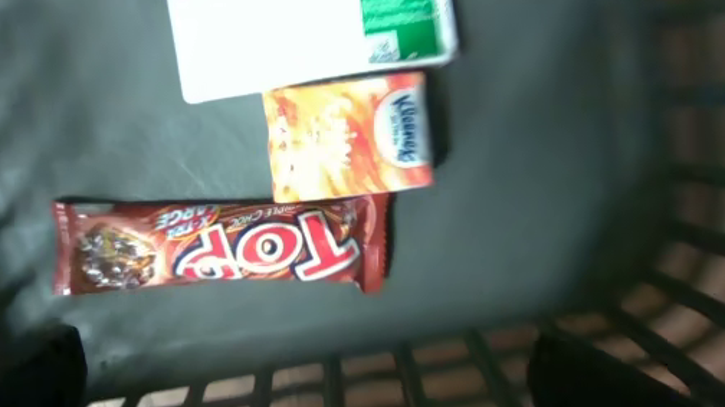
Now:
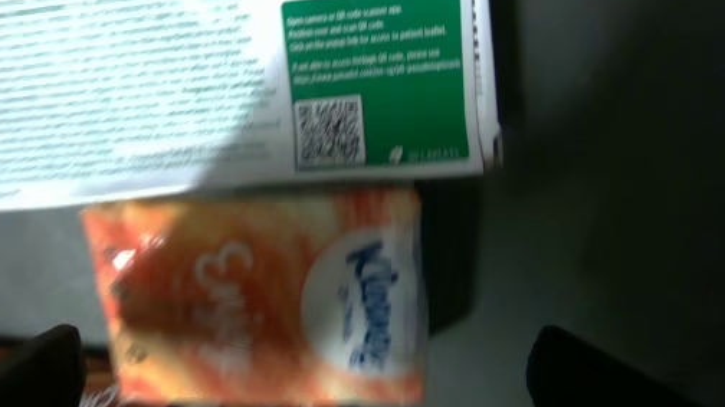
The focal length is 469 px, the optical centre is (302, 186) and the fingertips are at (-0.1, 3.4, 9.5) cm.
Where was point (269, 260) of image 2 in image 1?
[358, 107]
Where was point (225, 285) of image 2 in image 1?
[337, 121]
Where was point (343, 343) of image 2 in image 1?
[393, 148]
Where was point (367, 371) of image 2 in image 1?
[406, 163]
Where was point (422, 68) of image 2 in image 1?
[421, 17]
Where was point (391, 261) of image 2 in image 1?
[414, 102]
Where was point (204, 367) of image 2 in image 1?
[324, 169]
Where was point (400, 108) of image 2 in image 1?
[412, 35]
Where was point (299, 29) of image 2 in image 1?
[367, 4]
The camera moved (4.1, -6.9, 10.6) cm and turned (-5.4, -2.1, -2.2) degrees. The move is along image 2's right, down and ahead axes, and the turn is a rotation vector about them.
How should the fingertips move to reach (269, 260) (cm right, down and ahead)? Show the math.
Same point in image 1: (358, 107)
Lens distortion: small
With the camera's turn undone = (358, 107) rotated by (5.4, 2.1, 2.2) degrees = (381, 63)
Shift in y = 63 - 260 = -197 px
Pixels from centre = 63 - 186 = -123 px
Depth = (focal length * move down - pixels from centre * move ahead) / shift = (469 * (-6.9) - (-123) * 10.6) / (-197) = (-3236.1 - (-1303.8)) / (-197) = -1932.3 / (-197) = 9.8 cm
Right of the camera = (x - centre x) * depth / focal length = (269 - 302) * 9.8 / 469 = -0.7 cm
Down from the camera = (y - centre y) * depth / focal length = (260 - 186) * 9.8 / 469 = 1.5 cm
From the fingertips = (right, down, depth) - fingertips = (-0.7, 1.5, 9.8) - (-0.1, 3.4, 9.5) = (-0.6, -1.9, 0.3) cm
Would the fingertips close on that exact spot? maybe
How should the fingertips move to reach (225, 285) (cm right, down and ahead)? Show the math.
Same point in image 1: (337, 121)
Lens distortion: small
With the camera's turn undone = (337, 121) rotated by (5.4, 2.1, 2.2) degrees = (359, 77)
Shift in y = 77 - 285 = -208 px
Pixels from centre = 77 - 186 = -109 px
Depth = (focal length * move down - pixels from centre * move ahead) / shift = (469 * (-6.9) - (-109) * 10.6) / (-208) = (-3236.1 - (-1155.4)) / (-208) = -2080.7 / (-208) = 10.0 cm
Right of the camera = (x - centre x) * depth / focal length = (225 - 302) * 10.0 / 469 = -1.6 cm
Down from the camera = (y - centre y) * depth / focal length = (285 - 186) * 10.0 / 469 = 2.1 cm
From the fingertips = (right, down, depth) - fingertips = (-1.6, 2.1, 10.0) - (-0.1, 3.4, 9.5) = (-1.5, -1.3, 0.5) cm
Would the fingertips close on that exact spot? maybe
